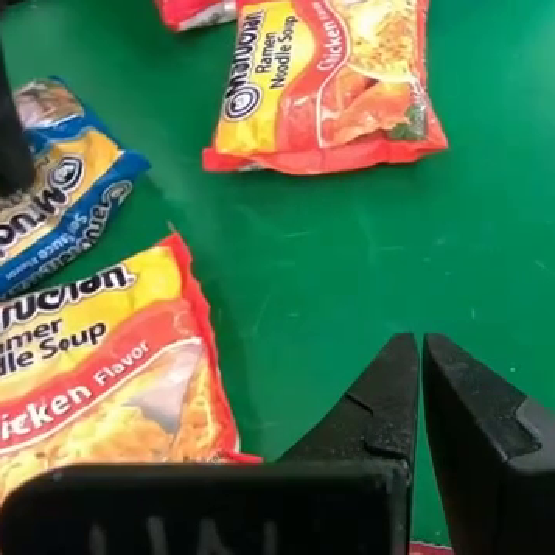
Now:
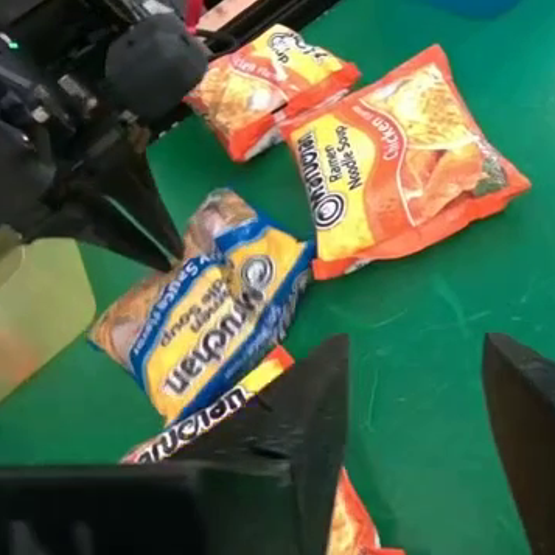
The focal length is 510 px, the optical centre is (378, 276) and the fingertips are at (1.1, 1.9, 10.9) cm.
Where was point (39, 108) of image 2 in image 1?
out of view
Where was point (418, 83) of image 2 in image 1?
[390, 2]
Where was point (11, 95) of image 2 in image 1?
out of view
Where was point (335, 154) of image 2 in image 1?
[273, 43]
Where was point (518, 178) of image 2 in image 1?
[437, 135]
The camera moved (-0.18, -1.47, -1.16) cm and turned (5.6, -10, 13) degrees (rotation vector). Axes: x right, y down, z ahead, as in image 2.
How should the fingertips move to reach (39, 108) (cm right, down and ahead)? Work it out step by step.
Same point in image 1: out of view, so can't triangulate
Estimated depth ~ 21.5 cm
Right of the camera ~ -14.5 cm
Down from the camera ~ -7.2 cm
Offset = (right, down, depth) - fingertips = (-14.5, -7.2, 21.5) - (1.1, 1.9, 10.9) = (-15.6, -9.1, 10.6) cm
Would closing now pinch that exact spot? no
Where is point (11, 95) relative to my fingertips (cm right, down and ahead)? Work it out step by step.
Same point in image 1: out of view, so can't triangulate
Estimated depth ~ 20.2 cm
Right of the camera ~ -14.8 cm
Down from the camera ~ -7.3 cm
Offset = (right, down, depth) - fingertips = (-14.8, -7.3, 20.2) - (1.1, 1.9, 10.9) = (-15.9, -9.2, 9.3) cm
Would closing now pinch that exact spot? no
